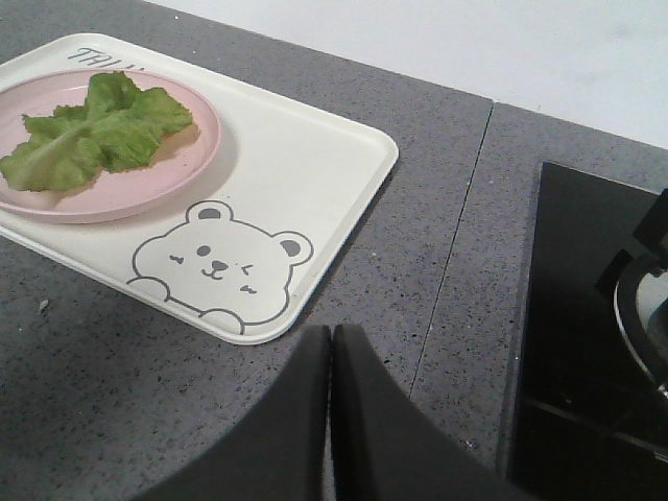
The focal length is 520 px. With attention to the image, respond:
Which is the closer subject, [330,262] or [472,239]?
[330,262]

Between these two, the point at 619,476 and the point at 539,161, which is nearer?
the point at 619,476

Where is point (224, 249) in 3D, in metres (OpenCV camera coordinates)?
(-0.080, 0.013, 0.372)

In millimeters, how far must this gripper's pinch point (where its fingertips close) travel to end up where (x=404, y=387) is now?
208

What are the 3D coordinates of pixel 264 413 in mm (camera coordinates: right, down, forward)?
(-11, 28, 80)

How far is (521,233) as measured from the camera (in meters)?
0.430

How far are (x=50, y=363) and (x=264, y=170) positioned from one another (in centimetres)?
21.8

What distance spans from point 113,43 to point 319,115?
0.245 meters

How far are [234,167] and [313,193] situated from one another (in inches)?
2.84

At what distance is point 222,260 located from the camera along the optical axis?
0.365 m

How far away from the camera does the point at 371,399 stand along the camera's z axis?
0.084 metres

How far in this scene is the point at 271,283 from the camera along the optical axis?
0.356m

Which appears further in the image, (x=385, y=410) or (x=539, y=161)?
(x=539, y=161)

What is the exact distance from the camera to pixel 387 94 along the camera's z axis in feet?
1.870

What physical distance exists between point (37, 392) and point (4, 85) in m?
0.334

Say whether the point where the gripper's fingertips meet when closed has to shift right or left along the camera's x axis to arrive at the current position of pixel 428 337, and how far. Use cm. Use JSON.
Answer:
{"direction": "right", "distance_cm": 6.0}

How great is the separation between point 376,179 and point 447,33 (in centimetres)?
22.1

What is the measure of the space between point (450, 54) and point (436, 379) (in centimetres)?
38.7

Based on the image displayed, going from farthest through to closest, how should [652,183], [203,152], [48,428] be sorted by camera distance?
[652,183] → [203,152] → [48,428]

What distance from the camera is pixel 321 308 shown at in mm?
349

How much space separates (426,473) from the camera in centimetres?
6.4

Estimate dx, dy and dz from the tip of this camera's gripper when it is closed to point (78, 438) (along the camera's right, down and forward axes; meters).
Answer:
(-0.132, 0.076, 0.148)

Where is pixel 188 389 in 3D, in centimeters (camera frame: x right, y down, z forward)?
(-8.4, 8.9, 29.5)

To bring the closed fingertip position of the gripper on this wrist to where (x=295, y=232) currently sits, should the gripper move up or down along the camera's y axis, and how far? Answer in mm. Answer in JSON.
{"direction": "up", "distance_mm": 30}

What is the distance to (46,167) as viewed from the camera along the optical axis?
368 millimetres

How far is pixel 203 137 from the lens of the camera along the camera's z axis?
44.7 cm

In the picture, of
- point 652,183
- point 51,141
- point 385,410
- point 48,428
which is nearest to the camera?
point 385,410
